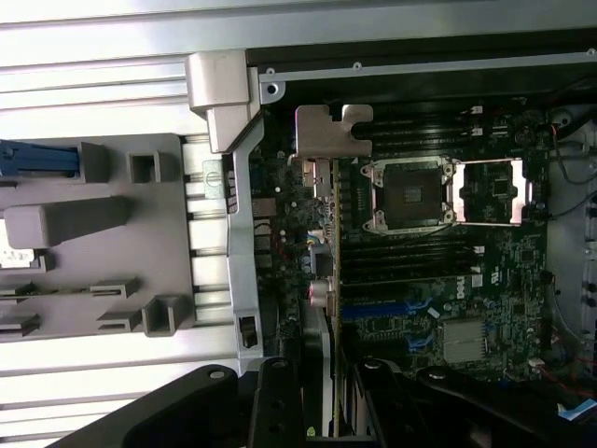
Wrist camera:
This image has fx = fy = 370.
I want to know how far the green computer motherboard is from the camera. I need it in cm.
Relative to the camera, the green computer motherboard sits at a depth of 37.5 cm.

